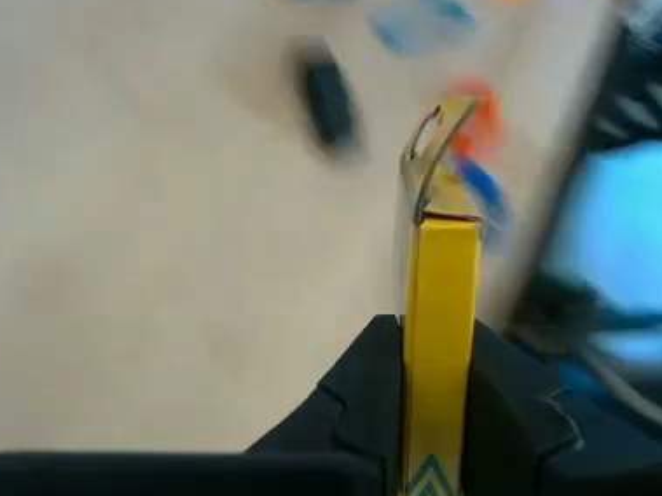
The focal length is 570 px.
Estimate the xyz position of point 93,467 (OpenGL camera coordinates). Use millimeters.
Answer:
(-15, -14, -36)

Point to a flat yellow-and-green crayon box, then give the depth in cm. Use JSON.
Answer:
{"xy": [442, 280], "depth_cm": 7.7}

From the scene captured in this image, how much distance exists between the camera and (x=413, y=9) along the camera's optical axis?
36.4 cm

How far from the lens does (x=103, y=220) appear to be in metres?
0.255

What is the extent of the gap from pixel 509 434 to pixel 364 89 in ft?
0.964

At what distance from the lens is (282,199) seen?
29.9 centimetres

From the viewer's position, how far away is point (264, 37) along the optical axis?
307mm

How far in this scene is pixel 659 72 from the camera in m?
0.626

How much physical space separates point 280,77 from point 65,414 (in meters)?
0.193

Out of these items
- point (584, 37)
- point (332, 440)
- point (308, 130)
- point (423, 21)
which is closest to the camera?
point (332, 440)

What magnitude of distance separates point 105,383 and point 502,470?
0.703ft

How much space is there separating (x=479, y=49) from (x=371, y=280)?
0.628 feet

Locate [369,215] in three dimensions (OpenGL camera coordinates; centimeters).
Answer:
(2.3, 1.9, -32.5)

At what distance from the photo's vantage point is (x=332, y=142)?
30.8 cm

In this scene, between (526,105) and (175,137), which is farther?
(526,105)

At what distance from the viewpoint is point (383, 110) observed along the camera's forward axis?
13.41 inches

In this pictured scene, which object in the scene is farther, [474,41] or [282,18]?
[474,41]

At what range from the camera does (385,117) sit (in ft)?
1.117
